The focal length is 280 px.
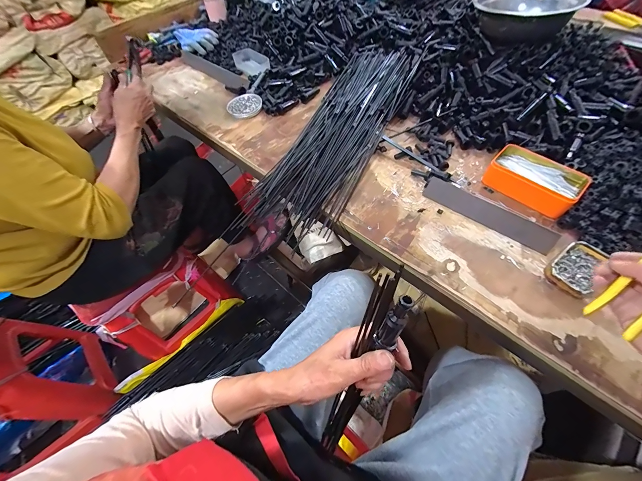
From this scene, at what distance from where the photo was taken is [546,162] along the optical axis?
500mm

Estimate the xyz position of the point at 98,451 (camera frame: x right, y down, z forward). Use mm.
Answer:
(-229, 216, 287)

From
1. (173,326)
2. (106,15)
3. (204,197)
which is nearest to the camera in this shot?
(204,197)

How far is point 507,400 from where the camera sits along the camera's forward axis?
0.379 m

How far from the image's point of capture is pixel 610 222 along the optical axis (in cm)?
44.6

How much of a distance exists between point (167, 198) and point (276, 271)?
2.153 ft

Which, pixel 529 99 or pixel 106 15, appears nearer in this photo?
pixel 529 99

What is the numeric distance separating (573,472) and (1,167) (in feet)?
3.954

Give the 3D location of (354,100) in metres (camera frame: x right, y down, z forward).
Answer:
(0.076, -0.315, 0.630)

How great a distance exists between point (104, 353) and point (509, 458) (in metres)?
1.327

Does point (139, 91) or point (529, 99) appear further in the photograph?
point (139, 91)

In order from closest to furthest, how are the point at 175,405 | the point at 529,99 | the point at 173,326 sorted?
the point at 175,405, the point at 529,99, the point at 173,326

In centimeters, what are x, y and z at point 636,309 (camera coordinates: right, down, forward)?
(35.0, 7.6, 31.0)

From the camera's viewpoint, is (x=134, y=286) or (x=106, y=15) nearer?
(x=134, y=286)

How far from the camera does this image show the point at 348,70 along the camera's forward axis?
710 millimetres

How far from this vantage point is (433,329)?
1084mm

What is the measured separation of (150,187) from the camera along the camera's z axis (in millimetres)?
737

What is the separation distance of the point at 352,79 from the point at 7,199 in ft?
2.318

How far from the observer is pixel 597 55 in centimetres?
56.7

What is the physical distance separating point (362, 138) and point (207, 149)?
0.887 meters

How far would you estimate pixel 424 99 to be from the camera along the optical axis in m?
0.647

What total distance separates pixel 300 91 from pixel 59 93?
5.940 feet

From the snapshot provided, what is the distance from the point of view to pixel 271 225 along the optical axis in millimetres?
1046
